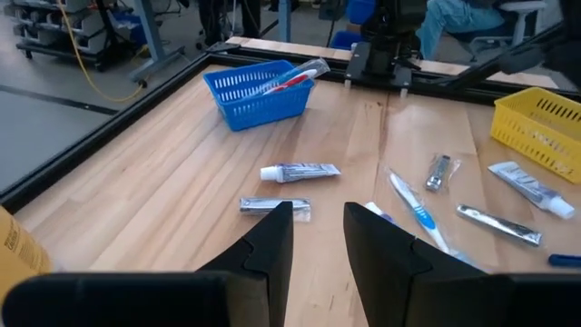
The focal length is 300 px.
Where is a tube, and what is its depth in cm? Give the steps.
Location: (285, 173)
Edges: (260, 176), (334, 166)
Apparent size = √((334 − 260)² + (176 − 166)²) = 75 px
True size ≈ 9.8 cm
Depth = focal length × true size ÷ apparent size = 300 × 9.8 ÷ 75 = 39.2 cm
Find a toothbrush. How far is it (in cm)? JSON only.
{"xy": [424, 218], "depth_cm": 33.1}
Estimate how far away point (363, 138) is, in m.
0.453
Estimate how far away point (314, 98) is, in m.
0.541
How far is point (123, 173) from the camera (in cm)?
38.5
